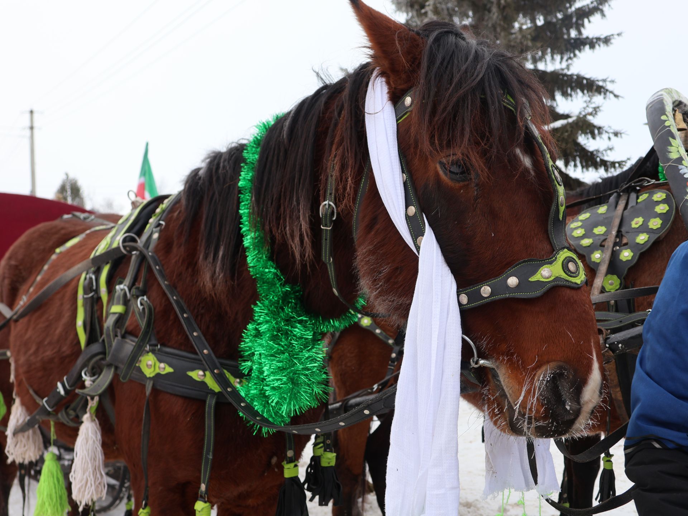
What is the true 3D distance from the bridle near (487, 289) to the black tassel near (314, 470)? Roughly is fine. Use a full sentence.
In the real scene, the bridle near (487, 289) and the black tassel near (314, 470) are separated by 0.8 metres, point to point.

What is the true 3D distance from the white tassel near (89, 462) to the green tinsel garland near (280, 321)? Roughly is fine. Use a full sentence.
In the real scene, the white tassel near (89, 462) and the green tinsel garland near (280, 321) are separated by 0.6 metres, point to point.

What is the true 3D distance from the spot at (400, 67) to the spot at (306, 368)? Roughly is fine. Use a full sentence.
In the real scene, the spot at (400, 67) and the spot at (306, 368) are separated by 0.7 metres, point to point.

